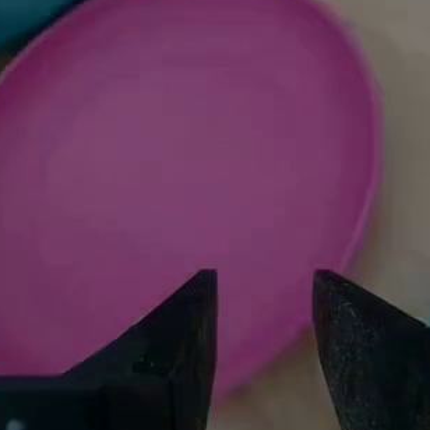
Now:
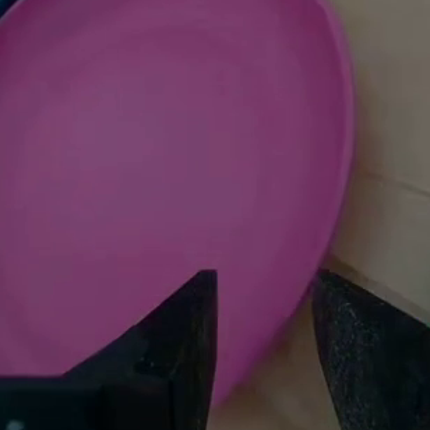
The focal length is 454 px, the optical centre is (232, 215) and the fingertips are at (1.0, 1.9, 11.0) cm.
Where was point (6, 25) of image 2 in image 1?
[67, 26]
